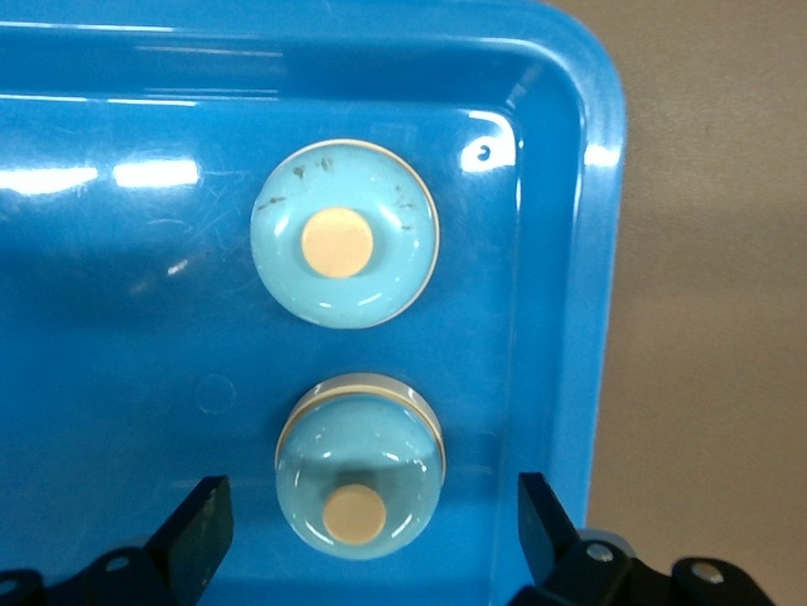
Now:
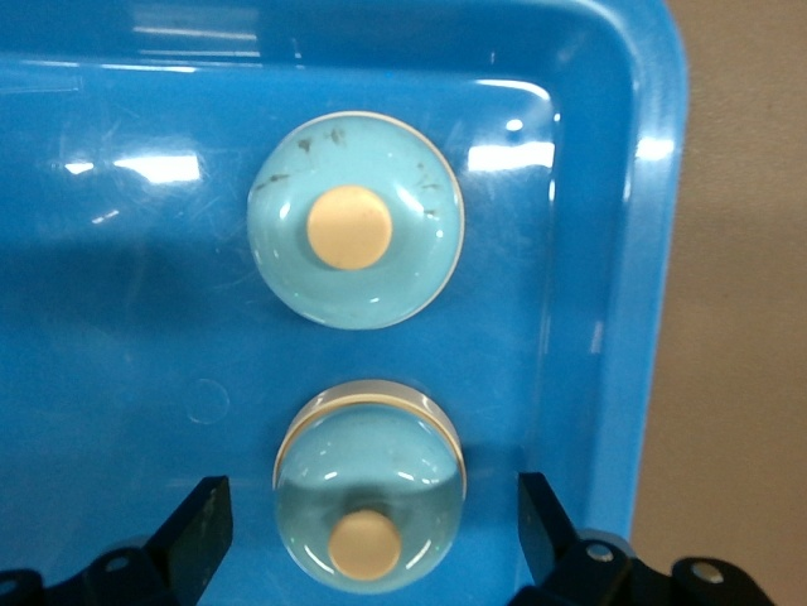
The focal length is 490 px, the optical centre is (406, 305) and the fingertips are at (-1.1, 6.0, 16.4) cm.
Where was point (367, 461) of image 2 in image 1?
[357, 443]
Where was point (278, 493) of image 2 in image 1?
[279, 473]
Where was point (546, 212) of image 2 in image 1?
[512, 224]
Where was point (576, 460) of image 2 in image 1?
[540, 441]
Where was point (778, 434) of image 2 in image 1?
[724, 419]
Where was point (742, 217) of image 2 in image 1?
[687, 226]
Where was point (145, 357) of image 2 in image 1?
[159, 356]
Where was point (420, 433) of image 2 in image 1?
[404, 419]
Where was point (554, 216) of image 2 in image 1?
[519, 227]
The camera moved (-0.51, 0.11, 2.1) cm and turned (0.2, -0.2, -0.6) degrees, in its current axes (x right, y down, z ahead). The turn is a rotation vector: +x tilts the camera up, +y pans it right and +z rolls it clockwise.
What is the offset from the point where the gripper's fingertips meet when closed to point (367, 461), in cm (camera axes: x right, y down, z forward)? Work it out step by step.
Same point in image 1: (357, 443)
Lens distortion: small
Without the rotation = (357, 443) rotated by (-0.2, 0.2, 0.6) degrees = (357, 444)
Parallax in y = 444 - 461 = -17 px
Pixels from centre = 444 - 305 = 139 px
Depth = (focal length * move down - pixels from centre * move ahead) / parallax = (490 * 0.11 - 139 * 2.1) / (-17) = (53.9 - 291.9) / (-17) = -238 / (-17) = 14.0 cm
Right of the camera = (x - centre x) * depth / focal length = (367 - 406) * 14.0 / 490 = -1.1 cm
Down from the camera = (y - centre y) * depth / focal length = (461 - 305) * 14.0 / 490 = 4.5 cm
Offset = (right, down, depth) - fingertips = (-1.1, 4.5, 14.0) - (-1.1, 6.0, 16.4) = (0.0, -1.5, -2.4) cm
Would the fingertips close on that exact spot? maybe
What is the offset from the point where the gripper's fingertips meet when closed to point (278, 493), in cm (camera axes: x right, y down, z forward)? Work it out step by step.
Same point in image 1: (279, 473)
Lens distortion: small
Without the rotation = (279, 473) rotated by (-0.2, 0.2, 0.6) degrees = (279, 473)
Parallax in y = 473 - 493 = -20 px
Pixels from centre = 473 - 305 = 168 px
Depth = (focal length * move down - pixels from centre * move ahead) / parallax = (490 * 0.11 - 168 * 2.1) / (-20) = (53.9 - 352.8) / (-20) = -298.9 / (-20) = 14.9 cm
Right of the camera = (x - centre x) * depth / focal length = (278 - 406) * 14.9 / 490 = -3.9 cm
Down from the camera = (y - centre y) * depth / focal length = (493 - 305) * 14.9 / 490 = 5.7 cm
Offset = (right, down, depth) - fingertips = (-3.9, 5.7, 14.9) - (-1.1, 6.0, 16.4) = (-2.8, -0.3, -1.5) cm
Would the fingertips close on that exact spot? maybe
